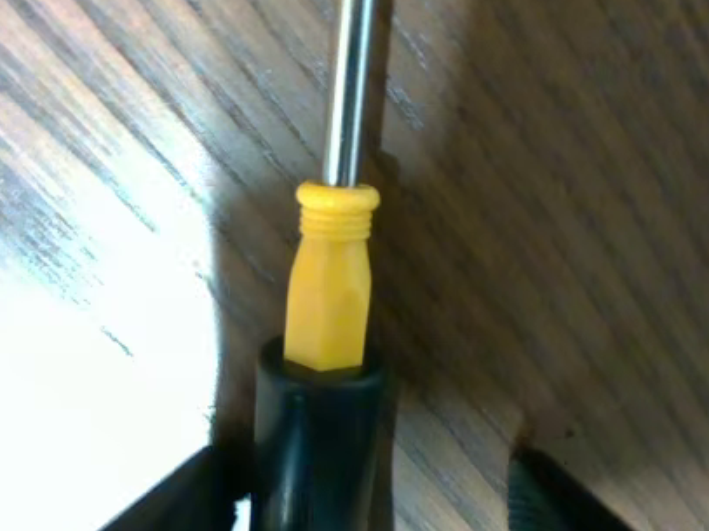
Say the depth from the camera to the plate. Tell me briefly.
No plate in view, so I can't say.

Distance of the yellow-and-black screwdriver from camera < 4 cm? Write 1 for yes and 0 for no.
0

